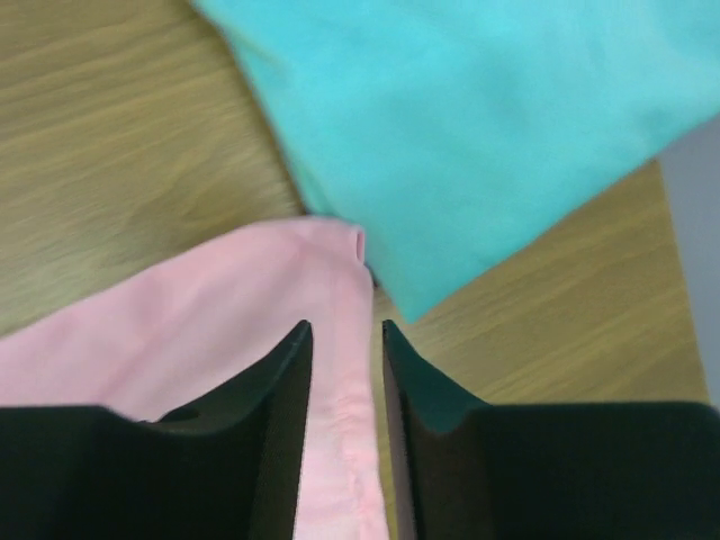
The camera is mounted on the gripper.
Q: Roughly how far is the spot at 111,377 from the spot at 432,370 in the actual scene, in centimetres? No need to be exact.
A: 17 centimetres
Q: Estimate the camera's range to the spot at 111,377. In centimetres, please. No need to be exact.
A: 20 centimetres
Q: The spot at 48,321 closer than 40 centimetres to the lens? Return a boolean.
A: true
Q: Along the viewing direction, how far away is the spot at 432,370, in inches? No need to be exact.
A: 4 inches
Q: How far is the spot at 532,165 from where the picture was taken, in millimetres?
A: 188 millimetres
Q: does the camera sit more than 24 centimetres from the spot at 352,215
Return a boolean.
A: false
